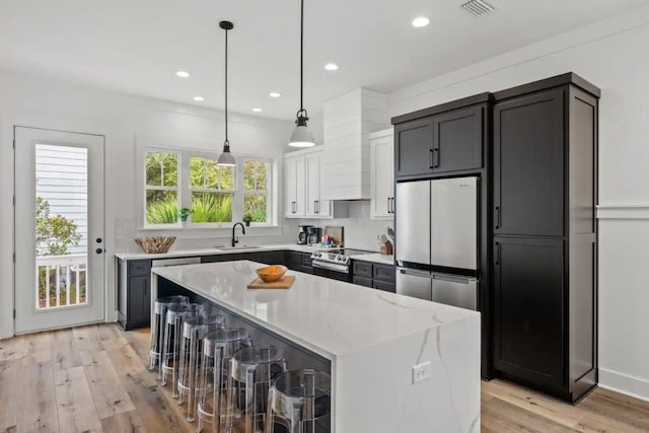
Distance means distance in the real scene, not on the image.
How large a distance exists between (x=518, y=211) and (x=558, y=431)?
1.52 m

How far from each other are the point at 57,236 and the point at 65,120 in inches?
53.8

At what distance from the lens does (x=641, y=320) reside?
2.93m

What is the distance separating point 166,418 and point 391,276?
241 cm

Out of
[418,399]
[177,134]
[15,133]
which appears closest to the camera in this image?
[418,399]

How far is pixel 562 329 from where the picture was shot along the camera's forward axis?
9.29 feet

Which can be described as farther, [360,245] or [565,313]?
[360,245]

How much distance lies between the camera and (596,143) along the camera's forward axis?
10.4 feet

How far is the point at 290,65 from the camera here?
405 cm

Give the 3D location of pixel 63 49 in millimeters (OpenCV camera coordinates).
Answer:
(-2438, -1562, 3666)

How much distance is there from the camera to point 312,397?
1.77 m

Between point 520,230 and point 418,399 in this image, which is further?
point 520,230

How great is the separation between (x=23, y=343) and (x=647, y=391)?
18.5 feet

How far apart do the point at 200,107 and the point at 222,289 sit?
12.5ft

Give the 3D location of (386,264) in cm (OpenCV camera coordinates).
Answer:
(66, 50, 416)

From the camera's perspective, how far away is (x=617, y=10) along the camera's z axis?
9.71 feet

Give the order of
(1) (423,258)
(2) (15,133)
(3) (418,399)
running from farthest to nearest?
(2) (15,133) > (1) (423,258) > (3) (418,399)

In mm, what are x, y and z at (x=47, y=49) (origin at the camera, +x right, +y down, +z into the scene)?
(-2588, -1561, 3664)

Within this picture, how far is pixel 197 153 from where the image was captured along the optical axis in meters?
5.65

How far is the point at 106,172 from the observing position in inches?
192

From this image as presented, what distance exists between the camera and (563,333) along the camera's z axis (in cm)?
282

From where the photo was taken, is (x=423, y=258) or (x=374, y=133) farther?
(x=374, y=133)

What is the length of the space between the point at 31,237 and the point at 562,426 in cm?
530
